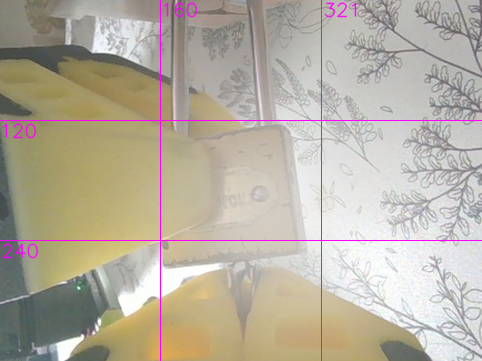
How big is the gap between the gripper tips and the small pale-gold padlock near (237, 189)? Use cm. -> Around 2.6 cm, I'd say.
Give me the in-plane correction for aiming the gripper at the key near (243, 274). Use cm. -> Move the gripper 0.0 cm left and 0.7 cm up.
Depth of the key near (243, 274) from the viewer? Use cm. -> It's about 8.9 cm away.
